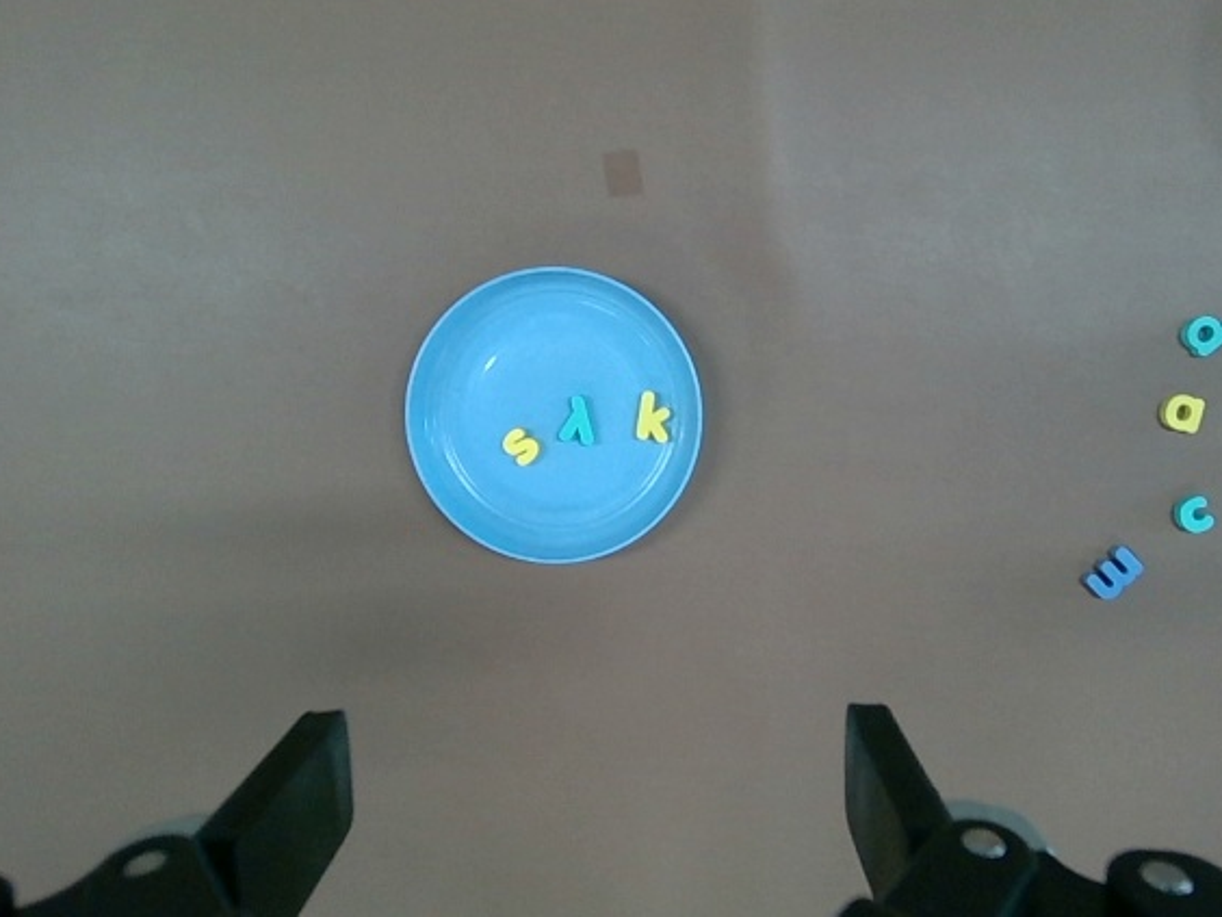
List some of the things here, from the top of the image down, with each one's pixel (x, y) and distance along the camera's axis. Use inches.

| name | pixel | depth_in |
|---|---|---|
| yellow letter | [1184, 412] | 22.6 |
| blue plate | [553, 415] | 22.7 |
| yellow letter | [651, 421] | 22.5 |
| teal letter | [579, 425] | 22.5 |
| yellow letter | [525, 449] | 22.6 |
| teal letter | [1190, 514] | 22.8 |
| blue letter | [1116, 573] | 22.9 |

